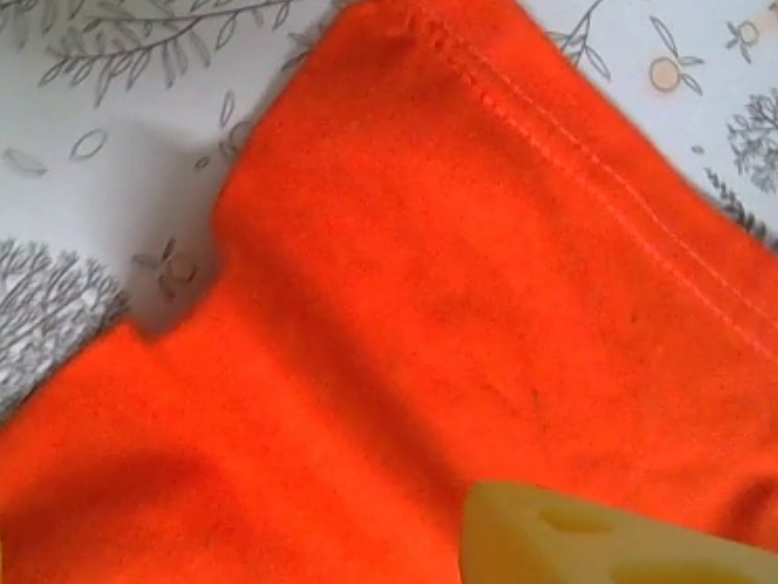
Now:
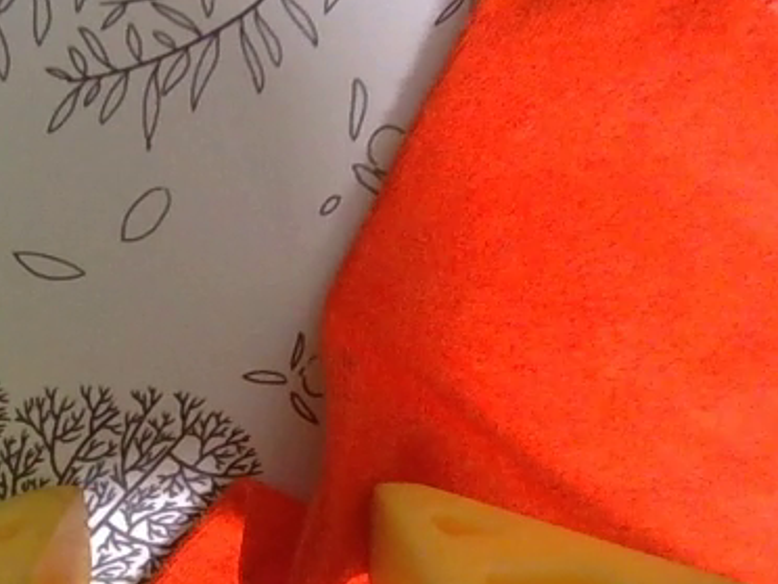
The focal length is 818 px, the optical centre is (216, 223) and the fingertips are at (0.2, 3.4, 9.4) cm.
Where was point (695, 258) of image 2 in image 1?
[429, 242]
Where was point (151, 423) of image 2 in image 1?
[70, 274]
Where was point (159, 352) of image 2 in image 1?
[82, 230]
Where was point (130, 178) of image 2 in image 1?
[83, 121]
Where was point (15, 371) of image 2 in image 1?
out of view
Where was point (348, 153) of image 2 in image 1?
[217, 134]
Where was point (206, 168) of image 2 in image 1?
[129, 125]
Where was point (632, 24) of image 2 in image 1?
[399, 90]
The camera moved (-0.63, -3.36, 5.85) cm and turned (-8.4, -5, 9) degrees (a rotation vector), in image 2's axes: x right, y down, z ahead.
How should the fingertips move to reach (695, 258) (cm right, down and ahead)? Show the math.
In image 1: (429, 242)
Lens distortion: small
Without the rotation = (429, 242) rotated by (8.4, 5, -9) degrees = (500, 80)
Shift in x = 500 - 695 = -195 px
Pixels from centre = 500 - 216 = 284 px
Depth = (focal length × move right - pixels from centre × move ahead) / shift = (818 × (-0.63) - 284 × 5.85) / (-195) = (-515.34 - 1661.4) / (-195) = -2176.74 / (-195) = 11.2 cm
Right of the camera = (x - centre x) × depth / focal length = (695 - 216) × 11.2 / 818 = 6.6 cm
Down from the camera = (y - centre y) × depth / focal length = (258 - 223) × 11.2 / 818 = 0.5 cm
Offset = (right, down, depth) - fingertips = (6.6, 0.5, 11.2) - (0.2, 3.4, 9.4) = (6.4, -2.9, 1.8) cm
Would closing now pinch that exact spot? no
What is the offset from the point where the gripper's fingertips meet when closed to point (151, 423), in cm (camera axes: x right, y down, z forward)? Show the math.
In image 1: (70, 274)
Lens distortion: small
Without the rotation = (70, 274) rotated by (8.4, 5, -9) degrees = (143, 171)
Shift in y = 171 - 423 = -252 px
Pixels from centre = 171 - 223 = -52 px
Depth = (focal length × move down - pixels from centre × move ahead) / shift = (818 × (-3.36) - (-52) × 5.85) / (-252) = (-2748.48 - (-304.2)) / (-252) = -2444.28 / (-252) = 9.7 cm
Right of the camera = (x - centre x) × depth / focal length = (151 - 216) × 9.7 / 818 = -0.8 cm
Down from the camera = (y - centre y) × depth / focal length = (423 - 223) × 9.7 / 818 = 2.4 cm
Offset = (right, down, depth) - fingertips = (-0.8, 2.4, 9.7) - (0.2, 3.4, 9.4) = (-1.0, -1.0, 0.3) cm
Would closing now pinch that exact spot? maybe
